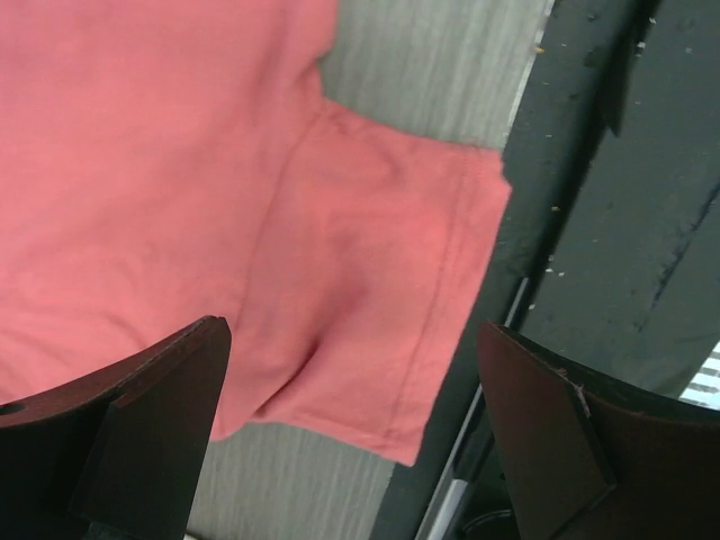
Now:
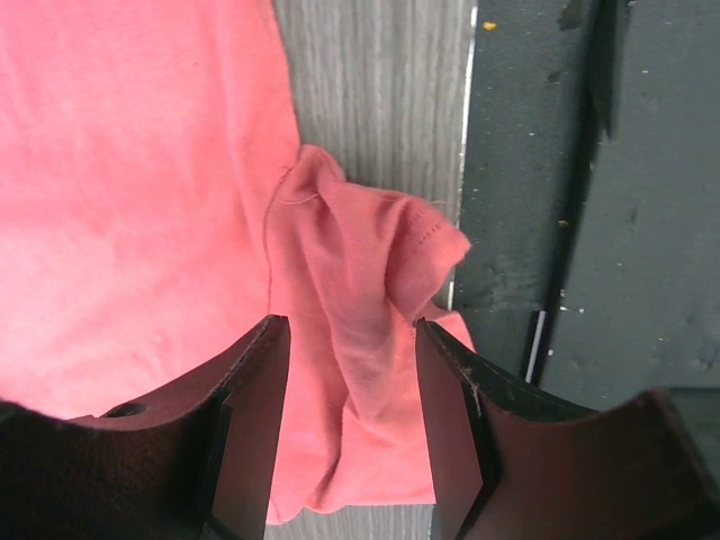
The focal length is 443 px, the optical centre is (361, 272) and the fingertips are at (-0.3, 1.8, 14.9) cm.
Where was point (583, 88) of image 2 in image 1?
[591, 109]
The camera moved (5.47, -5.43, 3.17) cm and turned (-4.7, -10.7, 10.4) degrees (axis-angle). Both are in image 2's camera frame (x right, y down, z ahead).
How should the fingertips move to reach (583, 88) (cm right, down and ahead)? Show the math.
Match in image 1: (591, 109)
Lens distortion: small
Without the rotation = (591, 109) rotated by (4.7, 10.7, -10.4) degrees = (677, -11)
Disparity in y = -11 - 88 = -99 px
Pixels from centre = -11 - 272 = -283 px
Depth = (focal length * move down - pixels from centre * move ahead) / disparity = (443 * (-5.43) - (-283) * 3.17) / (-99) = (-2405.49 - (-897.11)) / (-99) = -1508.38 / (-99) = 15.2 cm
Right of the camera = (x - centre x) * depth / focal length = (583 - 361) * 15.2 / 443 = 7.6 cm
Down from the camera = (y - centre y) * depth / focal length = (88 - 272) * 15.2 / 443 = -6.3 cm
From the fingertips = (right, down, depth) - fingertips = (7.6, -6.3, 15.2) - (-0.3, 1.8, 14.9) = (7.9, -8.1, 0.3) cm
If I closed now, would that point be between the fingertips? no
